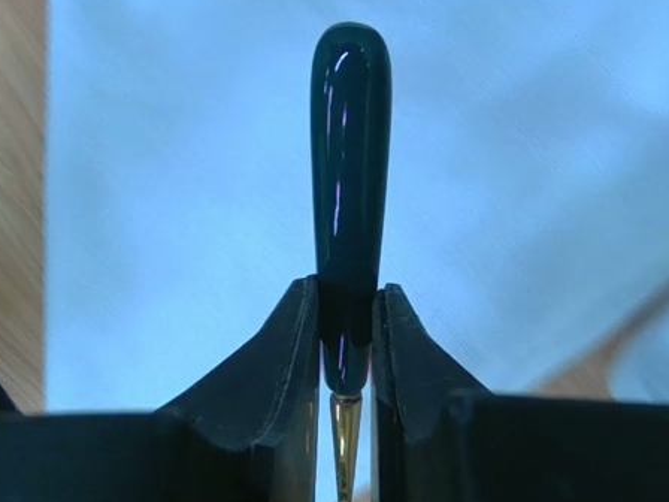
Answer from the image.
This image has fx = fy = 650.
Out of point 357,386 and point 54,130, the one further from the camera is point 54,130.
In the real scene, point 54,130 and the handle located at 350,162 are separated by two hundred thirteen millimetres, point to point.
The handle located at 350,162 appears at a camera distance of one hundred twenty-five millimetres.
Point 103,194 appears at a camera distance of two hundred ninety millimetres.
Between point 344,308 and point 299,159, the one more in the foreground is point 344,308.
